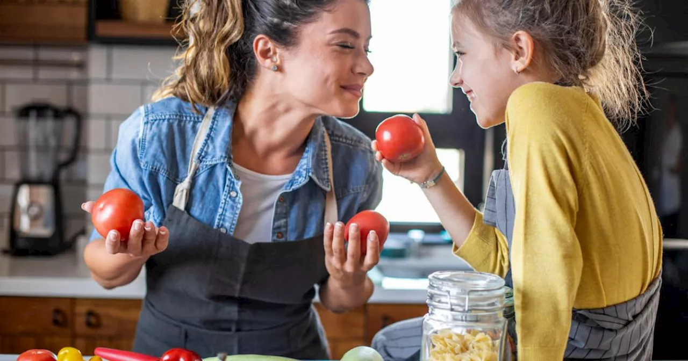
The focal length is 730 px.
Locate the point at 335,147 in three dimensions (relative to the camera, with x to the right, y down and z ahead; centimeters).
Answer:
(-2, -7, 155)

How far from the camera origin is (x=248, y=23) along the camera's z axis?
56.7 inches

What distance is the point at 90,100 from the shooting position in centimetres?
254

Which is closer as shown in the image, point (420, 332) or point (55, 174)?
point (420, 332)

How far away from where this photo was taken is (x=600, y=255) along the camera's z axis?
2.71ft

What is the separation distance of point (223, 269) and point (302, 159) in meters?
0.27

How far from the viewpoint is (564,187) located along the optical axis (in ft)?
2.60

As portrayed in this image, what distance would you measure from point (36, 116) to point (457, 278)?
213 cm

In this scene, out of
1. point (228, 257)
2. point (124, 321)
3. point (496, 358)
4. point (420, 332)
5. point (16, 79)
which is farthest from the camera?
point (16, 79)

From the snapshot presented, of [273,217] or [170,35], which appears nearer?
[273,217]

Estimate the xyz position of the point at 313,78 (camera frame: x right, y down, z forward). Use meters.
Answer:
(-0.06, -0.19, 1.33)

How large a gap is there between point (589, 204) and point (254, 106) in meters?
0.81

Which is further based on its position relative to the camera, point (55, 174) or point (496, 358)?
point (55, 174)

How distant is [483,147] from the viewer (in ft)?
9.03

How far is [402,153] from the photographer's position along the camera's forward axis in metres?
1.17

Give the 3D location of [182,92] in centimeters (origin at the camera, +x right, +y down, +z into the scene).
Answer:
(-33, -18, 148)

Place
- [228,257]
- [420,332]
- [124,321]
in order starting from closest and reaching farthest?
[420,332] → [228,257] → [124,321]

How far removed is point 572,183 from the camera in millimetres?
791

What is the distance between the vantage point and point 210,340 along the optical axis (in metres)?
1.43

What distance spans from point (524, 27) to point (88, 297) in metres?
1.67

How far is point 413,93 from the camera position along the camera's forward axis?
2.73 m

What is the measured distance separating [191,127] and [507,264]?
70 centimetres

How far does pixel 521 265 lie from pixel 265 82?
0.79 m
